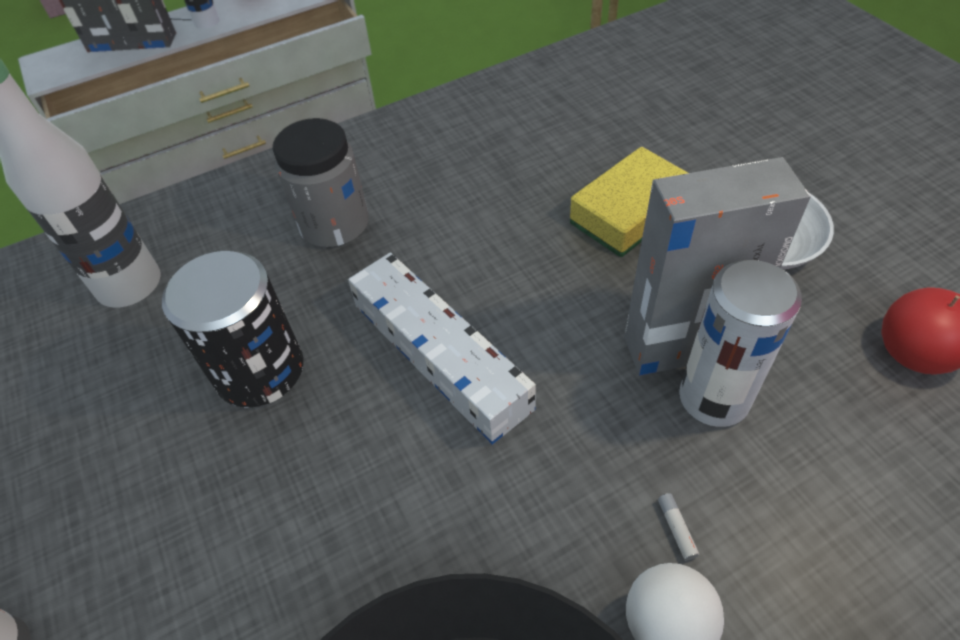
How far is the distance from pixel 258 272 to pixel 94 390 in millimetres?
201

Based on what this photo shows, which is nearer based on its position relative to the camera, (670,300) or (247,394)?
(670,300)

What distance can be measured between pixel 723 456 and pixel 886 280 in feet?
0.769

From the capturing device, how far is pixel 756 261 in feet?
1.476

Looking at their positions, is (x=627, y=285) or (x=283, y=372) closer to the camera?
(x=283, y=372)

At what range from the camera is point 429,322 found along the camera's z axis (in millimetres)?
555

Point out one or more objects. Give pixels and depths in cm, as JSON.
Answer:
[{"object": "can", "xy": [234, 327], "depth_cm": 48.2}]

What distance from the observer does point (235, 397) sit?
0.546 m

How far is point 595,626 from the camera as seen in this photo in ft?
1.340

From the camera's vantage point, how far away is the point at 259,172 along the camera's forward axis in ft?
2.415

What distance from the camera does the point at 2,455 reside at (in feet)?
1.798

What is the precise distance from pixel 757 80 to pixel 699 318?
0.409m

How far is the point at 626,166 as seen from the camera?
660mm

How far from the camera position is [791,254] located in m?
0.621

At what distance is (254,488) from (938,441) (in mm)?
500

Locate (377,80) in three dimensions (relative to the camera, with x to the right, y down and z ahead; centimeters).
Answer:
(-35.4, -82.7, 243.8)

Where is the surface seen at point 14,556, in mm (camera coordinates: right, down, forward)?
(-329, 167, 498)

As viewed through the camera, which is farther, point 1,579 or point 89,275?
point 89,275
